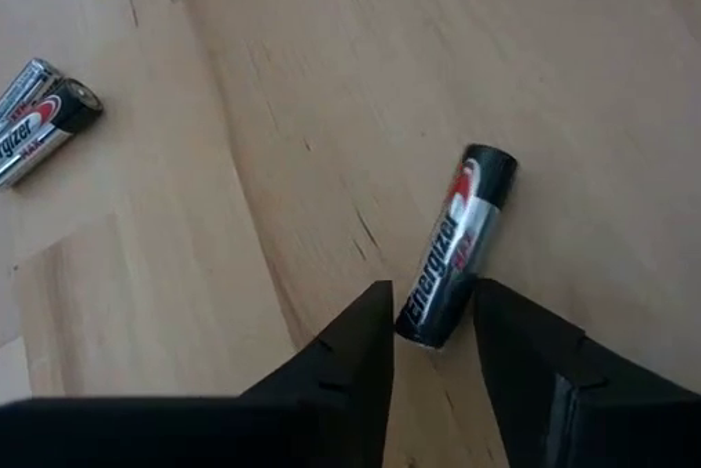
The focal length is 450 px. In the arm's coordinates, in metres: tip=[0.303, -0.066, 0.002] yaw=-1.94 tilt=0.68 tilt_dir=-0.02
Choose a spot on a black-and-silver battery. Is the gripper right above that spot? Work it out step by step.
Black-and-silver battery: at (429, 316)
Where the gripper would land: (429, 301)
Gap right in the image ≈ 0.001 m
Gap up in the image ≈ -0.004 m
Image right, in the arm's axes = (cos(yaw), sin(yaw)) = (cos(-1.94), sin(-1.94)) = (-0.361, -0.933)
Image up, in the arm's axes = (-sin(yaw), cos(yaw)) = (0.933, -0.361)
Move = gap right · image right + gap up · image up = 0.001 · (-0.361, -0.933) + (-0.004) · (0.933, -0.361) = (-0.004, 0.001) m
Goal = tip + move = (0.303, -0.066) + (-0.004, 0.001) = (0.299, -0.065) m
Length of the move = √((-0.004)² + 0.001²) = 0.004 m
Lined up (within 0.02 m)? 0.004 < 0.02, so yes
